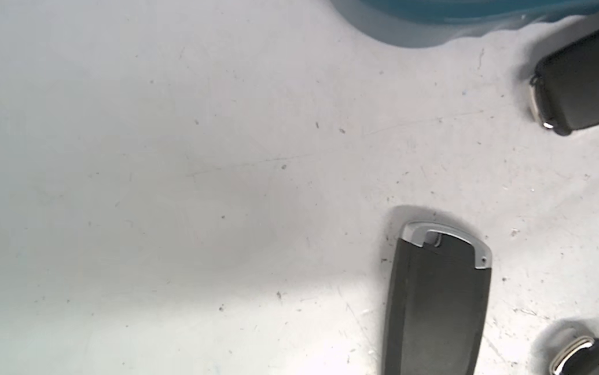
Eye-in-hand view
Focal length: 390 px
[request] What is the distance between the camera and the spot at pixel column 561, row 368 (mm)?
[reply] 148mm
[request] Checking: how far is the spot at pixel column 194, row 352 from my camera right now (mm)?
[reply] 166mm
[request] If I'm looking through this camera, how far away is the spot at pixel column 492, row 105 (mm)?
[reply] 151mm
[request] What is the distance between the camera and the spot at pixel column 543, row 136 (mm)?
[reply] 151mm
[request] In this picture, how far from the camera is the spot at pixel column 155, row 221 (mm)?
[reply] 164mm
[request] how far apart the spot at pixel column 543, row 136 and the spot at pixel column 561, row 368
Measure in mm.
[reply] 91mm
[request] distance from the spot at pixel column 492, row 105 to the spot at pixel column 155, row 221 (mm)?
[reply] 143mm
